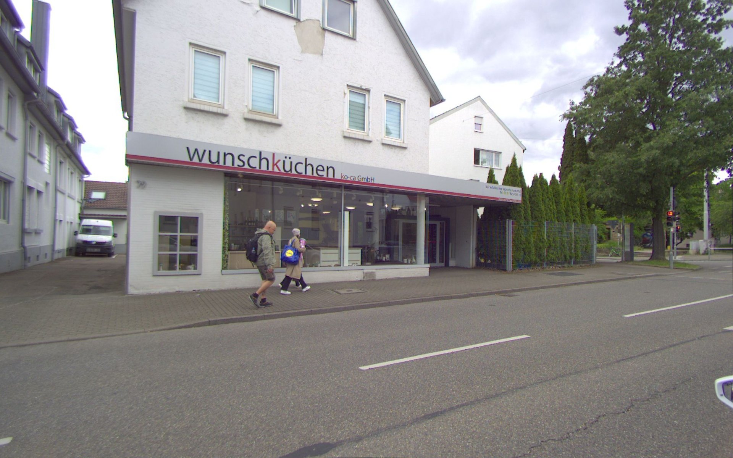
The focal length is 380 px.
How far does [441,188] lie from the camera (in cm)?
1321

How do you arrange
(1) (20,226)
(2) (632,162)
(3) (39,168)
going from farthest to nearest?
(2) (632,162) > (3) (39,168) > (1) (20,226)

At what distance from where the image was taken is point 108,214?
3105cm

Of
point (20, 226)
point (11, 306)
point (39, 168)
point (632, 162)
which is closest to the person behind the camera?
point (11, 306)

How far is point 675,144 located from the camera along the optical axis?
800 inches

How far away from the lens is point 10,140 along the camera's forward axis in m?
13.4

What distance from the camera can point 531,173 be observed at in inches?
684

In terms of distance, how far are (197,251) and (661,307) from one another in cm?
1082

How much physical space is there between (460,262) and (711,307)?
1040 centimetres

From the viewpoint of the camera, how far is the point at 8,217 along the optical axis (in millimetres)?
13544

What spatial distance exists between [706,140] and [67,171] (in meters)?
40.7

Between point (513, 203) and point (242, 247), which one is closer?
point (242, 247)

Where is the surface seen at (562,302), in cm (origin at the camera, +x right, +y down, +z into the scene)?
(461, 163, 895)

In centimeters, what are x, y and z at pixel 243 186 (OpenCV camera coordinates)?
(-459, -160, 1374)

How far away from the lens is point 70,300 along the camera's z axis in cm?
768

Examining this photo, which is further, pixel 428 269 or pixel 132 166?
pixel 428 269

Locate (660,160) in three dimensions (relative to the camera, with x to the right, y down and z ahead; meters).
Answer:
(14.95, -3.53, 19.30)

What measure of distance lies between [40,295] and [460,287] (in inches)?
395

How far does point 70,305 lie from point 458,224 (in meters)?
15.0

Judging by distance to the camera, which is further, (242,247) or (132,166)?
(132,166)

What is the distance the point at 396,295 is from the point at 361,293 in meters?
0.90

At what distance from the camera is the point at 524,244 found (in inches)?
649

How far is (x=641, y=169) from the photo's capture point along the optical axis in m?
22.6
